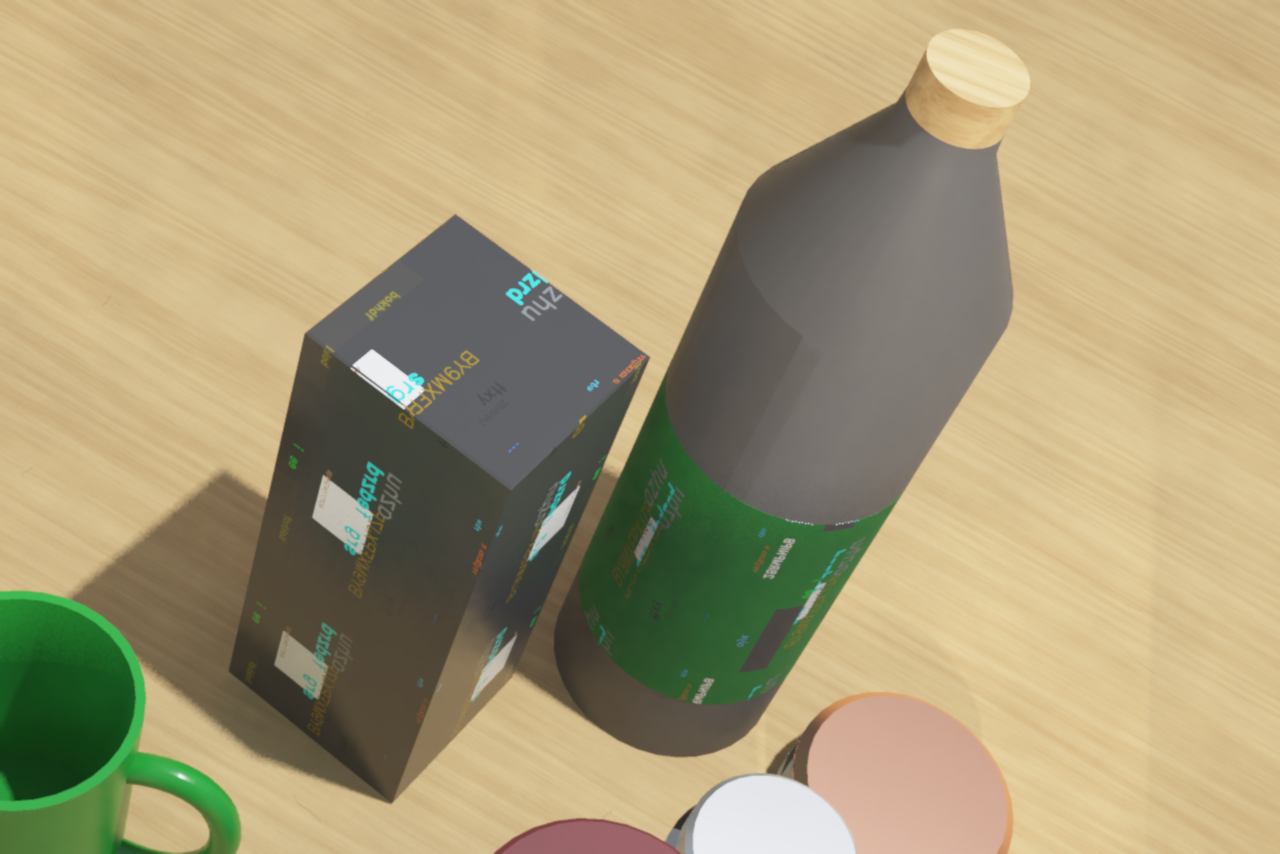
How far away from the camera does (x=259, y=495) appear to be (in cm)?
79.1

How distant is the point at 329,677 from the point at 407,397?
0.150 metres

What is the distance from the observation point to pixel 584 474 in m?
0.652

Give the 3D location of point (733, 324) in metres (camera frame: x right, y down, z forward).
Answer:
(0.028, -0.030, 0.615)

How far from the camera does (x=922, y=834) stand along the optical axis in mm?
737

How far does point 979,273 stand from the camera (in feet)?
1.941

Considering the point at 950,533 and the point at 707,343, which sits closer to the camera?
the point at 707,343

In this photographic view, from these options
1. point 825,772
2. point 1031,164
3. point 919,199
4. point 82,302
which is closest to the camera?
point 919,199

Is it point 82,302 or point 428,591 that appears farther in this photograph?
point 82,302

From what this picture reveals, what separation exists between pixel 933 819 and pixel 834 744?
44mm

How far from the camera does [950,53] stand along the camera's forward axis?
56.2cm

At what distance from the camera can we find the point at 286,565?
2.217ft

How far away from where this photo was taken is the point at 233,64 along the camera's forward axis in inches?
36.49

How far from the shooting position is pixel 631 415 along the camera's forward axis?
2.839ft

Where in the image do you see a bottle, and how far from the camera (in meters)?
(797, 408), 0.613 meters

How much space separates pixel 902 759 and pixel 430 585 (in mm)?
214

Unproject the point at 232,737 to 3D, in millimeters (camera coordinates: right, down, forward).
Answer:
(-143, 109, 727)

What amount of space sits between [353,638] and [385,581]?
0.040 metres
